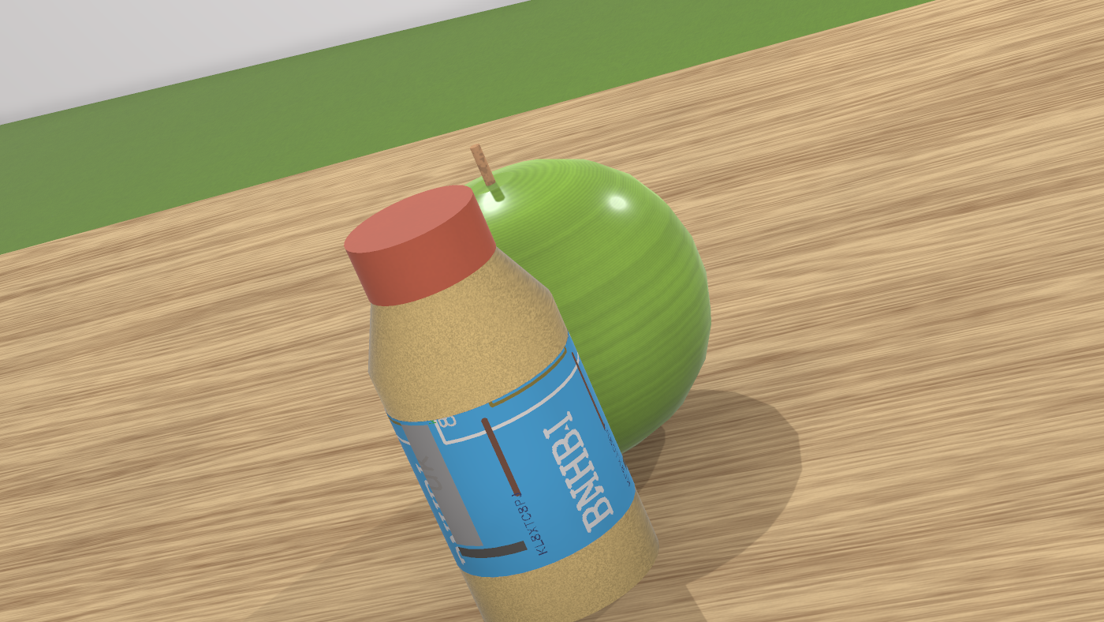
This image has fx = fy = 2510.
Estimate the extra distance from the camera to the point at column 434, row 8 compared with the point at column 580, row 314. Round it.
184 in
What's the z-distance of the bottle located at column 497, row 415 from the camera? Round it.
21 in
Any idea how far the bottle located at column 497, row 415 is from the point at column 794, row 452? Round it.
3 in
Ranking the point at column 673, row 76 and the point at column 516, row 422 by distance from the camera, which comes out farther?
the point at column 673, row 76
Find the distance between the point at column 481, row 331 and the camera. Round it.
21 in
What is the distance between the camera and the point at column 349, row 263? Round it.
33 in
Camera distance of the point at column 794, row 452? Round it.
23 in
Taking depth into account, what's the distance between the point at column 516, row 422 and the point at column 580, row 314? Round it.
2 in
